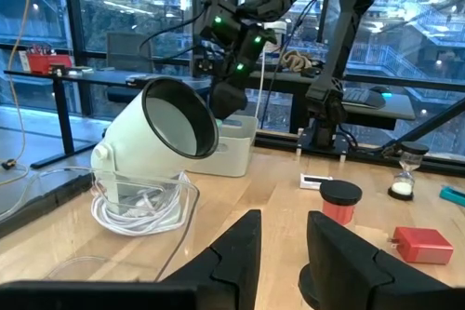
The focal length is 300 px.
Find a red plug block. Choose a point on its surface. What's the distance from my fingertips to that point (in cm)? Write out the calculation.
Where the fingertips would meet: at (282, 223), depth ≈ 11.0 cm
Red plug block: at (422, 246), depth ≈ 37.3 cm
Ahead = object depth - fingertip depth = 37.3 - 11.0 = 26.3 cm
Right of the fingertips ≈ 19.9 cm
Down from the fingertips ≈ 7.5 cm
Total distance = sqrt(ahead^2 + right^2 + down^2) = sqrt(26.3^2 + 19.9^2 + 7.5^2) = 33.8 cm
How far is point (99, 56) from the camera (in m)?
3.569
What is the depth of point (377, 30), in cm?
259.9
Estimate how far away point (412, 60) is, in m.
2.639
